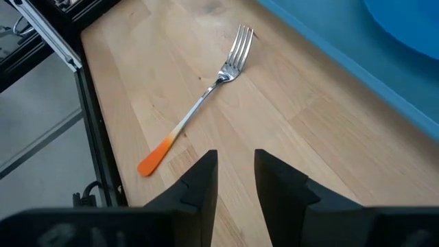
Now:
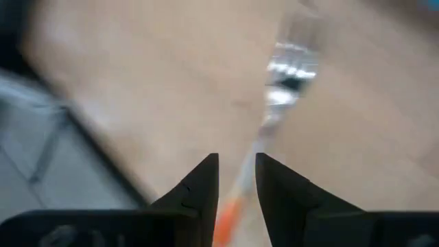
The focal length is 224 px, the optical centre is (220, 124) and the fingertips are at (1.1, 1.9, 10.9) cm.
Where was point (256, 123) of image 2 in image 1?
[206, 88]
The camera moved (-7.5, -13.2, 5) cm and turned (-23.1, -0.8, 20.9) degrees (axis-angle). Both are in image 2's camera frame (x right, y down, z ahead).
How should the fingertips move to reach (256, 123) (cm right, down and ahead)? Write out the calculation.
Match in image 1: (206, 88)
Lens distortion: small
With the camera's turn undone = (206, 88) rotated by (23.1, 0.8, -20.9) degrees = (175, -6)
Shift in y = -6 - 123 = -129 px
Pixels from centre = -6 - 124 = -130 px
Depth = (focal length * move down - pixels from centre * move ahead) / shift = (224 * (-13.2) - (-130) * 5) / (-129) = (-2956.8 - (-650)) / (-129) = -2306.8 / (-129) = 17.9 cm
Right of the camera = (x - centre x) * depth / focal length = (256 - 220) * 17.9 / 224 = 2.9 cm
Down from the camera = (y - centre y) * depth / focal length = (123 - 124) * 17.9 / 224 = -0.1 cm
From the fingertips = (right, down, depth) - fingertips = (2.9, -0.1, 17.9) - (1.1, 1.9, 10.9) = (1.8, -2.0, 7.0) cm
Would closing now pinch that exact spot? no
